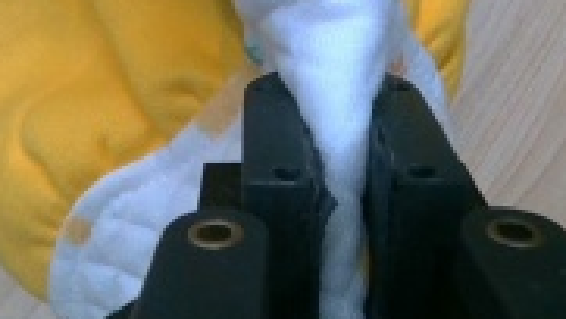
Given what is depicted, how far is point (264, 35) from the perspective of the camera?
0.102 metres

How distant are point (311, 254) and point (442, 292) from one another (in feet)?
0.054

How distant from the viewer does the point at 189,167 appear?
0.451ft

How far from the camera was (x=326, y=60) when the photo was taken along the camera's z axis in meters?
0.094

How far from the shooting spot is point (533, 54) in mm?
254

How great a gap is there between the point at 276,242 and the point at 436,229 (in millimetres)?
19

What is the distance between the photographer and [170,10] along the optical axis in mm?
160

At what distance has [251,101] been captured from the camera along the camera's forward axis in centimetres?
9.7

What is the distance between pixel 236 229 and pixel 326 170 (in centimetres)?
2.4

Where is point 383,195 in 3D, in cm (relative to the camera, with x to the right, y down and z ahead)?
(1.2, 0.4, 8.5)

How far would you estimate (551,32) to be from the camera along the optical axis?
0.841 feet

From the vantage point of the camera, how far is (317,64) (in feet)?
0.310

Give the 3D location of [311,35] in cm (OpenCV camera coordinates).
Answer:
(0.4, -1.7, 9.4)

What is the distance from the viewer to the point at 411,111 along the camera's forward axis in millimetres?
94

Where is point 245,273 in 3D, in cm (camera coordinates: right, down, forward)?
(-0.4, 1.1, 6.8)
